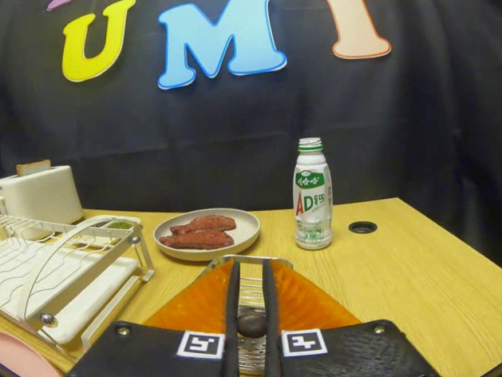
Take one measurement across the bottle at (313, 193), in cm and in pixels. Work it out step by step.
Real size ≈ 5.9 cm
Opposite edges: (292, 193), (332, 193)
Size in the image = 332 - 292 = 40 px
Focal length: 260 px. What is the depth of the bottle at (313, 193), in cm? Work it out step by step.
Depth = focal length × real size / size in the image = 260 × 5.9 / 40 = 38.4 cm
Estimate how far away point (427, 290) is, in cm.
21.4
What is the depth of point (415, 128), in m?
0.576
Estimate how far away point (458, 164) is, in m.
0.572
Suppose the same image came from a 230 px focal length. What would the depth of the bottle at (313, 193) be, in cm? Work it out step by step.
Depth = focal length × real size / size in the image = 230 × 5.9 / 40 = 33.9 cm
